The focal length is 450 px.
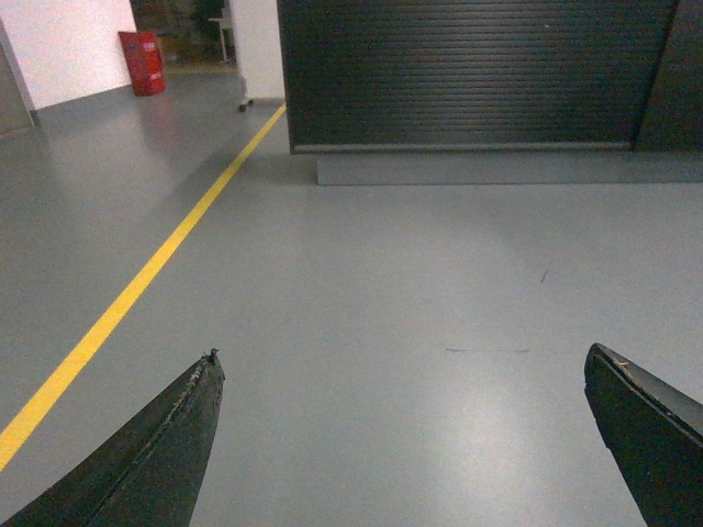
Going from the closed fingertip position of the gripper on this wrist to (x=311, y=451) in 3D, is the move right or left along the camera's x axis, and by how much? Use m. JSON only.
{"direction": "left", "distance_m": 0.093}

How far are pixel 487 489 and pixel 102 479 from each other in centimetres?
73.5

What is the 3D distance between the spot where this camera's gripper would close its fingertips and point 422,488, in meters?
0.677

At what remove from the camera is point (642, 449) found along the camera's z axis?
0.264 ft

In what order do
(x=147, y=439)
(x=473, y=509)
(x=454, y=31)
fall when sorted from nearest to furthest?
(x=147, y=439) → (x=473, y=509) → (x=454, y=31)

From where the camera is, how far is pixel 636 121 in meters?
1.874

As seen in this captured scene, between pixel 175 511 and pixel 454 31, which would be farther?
pixel 454 31

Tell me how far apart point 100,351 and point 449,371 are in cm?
76.1

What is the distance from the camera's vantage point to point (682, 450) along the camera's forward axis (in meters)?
0.072

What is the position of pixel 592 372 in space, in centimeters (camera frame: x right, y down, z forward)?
(5.0, 2.2, 9.5)

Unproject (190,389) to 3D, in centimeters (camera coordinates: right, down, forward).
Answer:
(-3.3, 2.2, 8.5)

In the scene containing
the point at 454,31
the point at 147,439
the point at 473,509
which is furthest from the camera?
the point at 454,31

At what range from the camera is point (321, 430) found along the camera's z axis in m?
0.784

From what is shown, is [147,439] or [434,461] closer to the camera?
[147,439]

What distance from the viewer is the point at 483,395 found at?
840 millimetres

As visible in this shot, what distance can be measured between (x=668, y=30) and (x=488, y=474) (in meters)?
1.716

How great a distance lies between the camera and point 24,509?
2.46 inches

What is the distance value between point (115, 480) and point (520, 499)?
0.739 meters

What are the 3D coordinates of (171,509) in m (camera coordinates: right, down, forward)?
(-0.034, 0.042, 0.078)

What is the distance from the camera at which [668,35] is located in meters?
1.561

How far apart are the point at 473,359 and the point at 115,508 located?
35.81 inches

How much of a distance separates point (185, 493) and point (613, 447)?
8.6 centimetres

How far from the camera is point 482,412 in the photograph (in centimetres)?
80.8

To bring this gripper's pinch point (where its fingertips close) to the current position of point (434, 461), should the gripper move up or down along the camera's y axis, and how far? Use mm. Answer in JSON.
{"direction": "down", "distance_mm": 290}

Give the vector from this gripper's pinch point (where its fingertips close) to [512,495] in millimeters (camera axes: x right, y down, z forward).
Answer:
(225, 322, 578)

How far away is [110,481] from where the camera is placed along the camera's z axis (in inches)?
2.59

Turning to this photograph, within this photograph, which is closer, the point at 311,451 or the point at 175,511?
the point at 175,511
